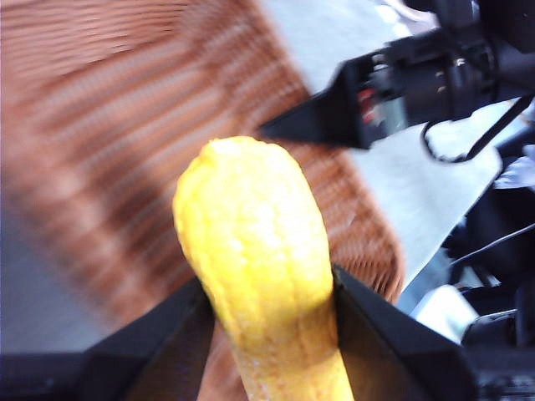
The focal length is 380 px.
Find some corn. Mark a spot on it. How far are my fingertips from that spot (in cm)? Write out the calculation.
Where the fingertips would meet: at (273, 277), depth ≈ 13.3 cm
Corn: at (255, 267), depth ≈ 11.5 cm
Ahead = object depth - fingertip depth = 11.5 - 13.3 = -1.8 cm
Right of the fingertips ≈ -0.6 cm
Down from the fingertips ≈ -0.7 cm
Distance = sqrt(ahead^2 + right^2 + down^2) = sqrt((-1.8)^2 + (-0.6)^2 + (-0.7)^2) = 2.0 cm
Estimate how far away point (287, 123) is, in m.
0.289
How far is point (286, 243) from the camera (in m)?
0.115
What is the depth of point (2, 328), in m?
0.237
